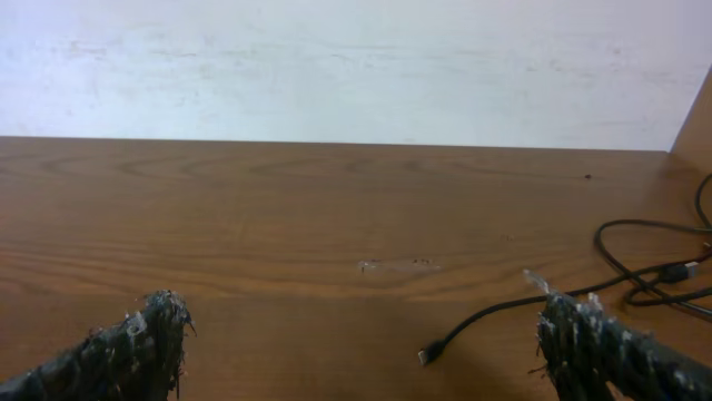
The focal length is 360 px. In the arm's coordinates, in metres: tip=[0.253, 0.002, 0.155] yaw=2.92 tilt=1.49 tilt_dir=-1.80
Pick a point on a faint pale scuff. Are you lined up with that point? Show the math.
Faint pale scuff: at (395, 265)
Where the gripper would land if lowered straight down: below the picture
Gap right in the picture ≈ 0.042 m
Gap up in the picture ≈ 0.217 m
Picture right, in the arm's axes = (cos(yaw), sin(yaw)) = (cos(2.92), sin(2.92)) = (-0.976, 0.220)
Picture up, in the arm's axes = (-sin(yaw), cos(yaw)) = (-0.220, -0.976)
Move = gap right * picture right + gap up * picture up = 0.042 * (-0.976, 0.220) + 0.217 * (-0.220, -0.976) = (-0.089, -0.203) m
Goal = tip + move = (0.253, 0.002) + (-0.089, -0.203) = (0.164, -0.201) m
Distance to move = sqrt((-0.089)^2 + (-0.203)^2) = 0.222 m
Lined up (within 0.02 m)? 0.222 >= 0.02, so no
